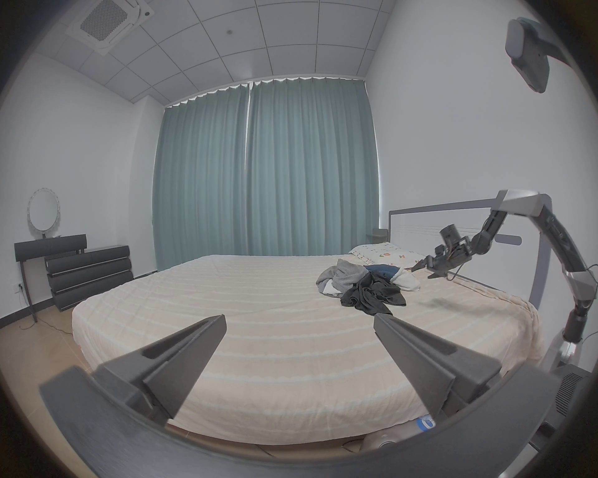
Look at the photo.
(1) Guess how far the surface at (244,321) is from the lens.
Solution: About 1.6 feet.
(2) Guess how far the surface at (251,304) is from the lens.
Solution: About 2.1 feet.
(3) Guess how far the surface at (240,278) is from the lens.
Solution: About 3.1 feet.
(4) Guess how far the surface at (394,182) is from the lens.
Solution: About 4.9 feet.
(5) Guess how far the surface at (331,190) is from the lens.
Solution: About 6.2 feet.
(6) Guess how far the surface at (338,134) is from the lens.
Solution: About 6.0 feet.
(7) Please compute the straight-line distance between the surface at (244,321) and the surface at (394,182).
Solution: About 5.8 feet.
